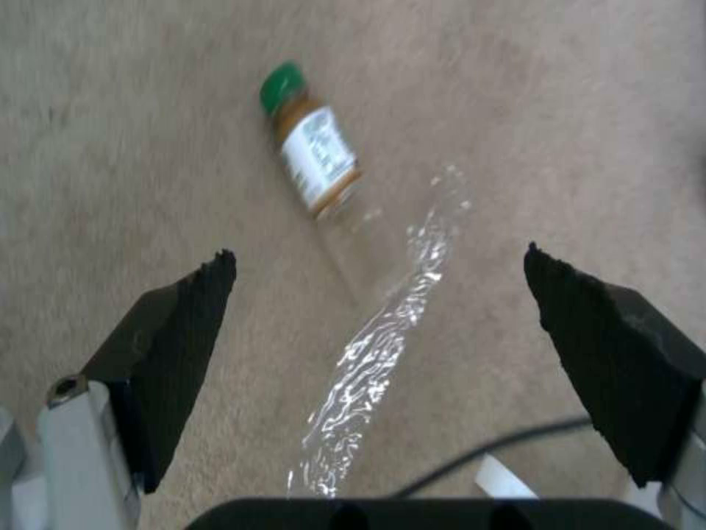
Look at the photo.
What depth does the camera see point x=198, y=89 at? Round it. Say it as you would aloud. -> twenty-nine centimetres
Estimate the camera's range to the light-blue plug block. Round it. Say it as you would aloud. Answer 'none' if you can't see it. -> none
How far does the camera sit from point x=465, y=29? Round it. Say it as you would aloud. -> thirty-five centimetres
